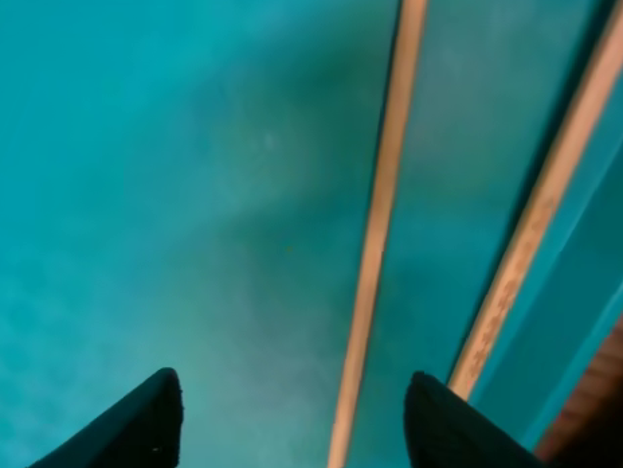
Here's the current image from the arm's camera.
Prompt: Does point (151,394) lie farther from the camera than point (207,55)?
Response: no

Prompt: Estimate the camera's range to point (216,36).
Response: 130mm

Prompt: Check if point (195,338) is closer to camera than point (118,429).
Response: no

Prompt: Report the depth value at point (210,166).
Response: 140mm

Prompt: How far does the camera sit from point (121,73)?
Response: 135mm

